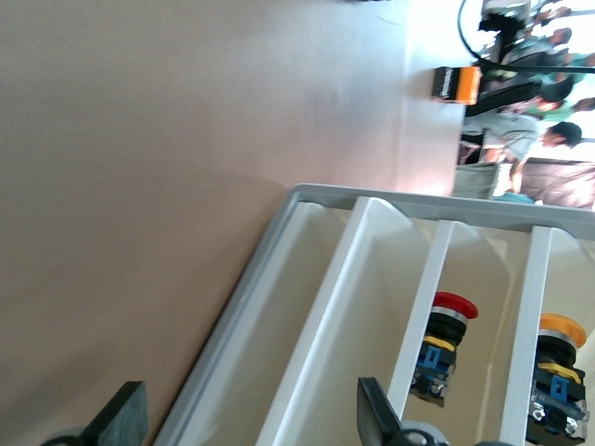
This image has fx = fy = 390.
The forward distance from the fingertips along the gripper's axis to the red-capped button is 5 inches.
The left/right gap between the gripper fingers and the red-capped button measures 5 inches to the right.
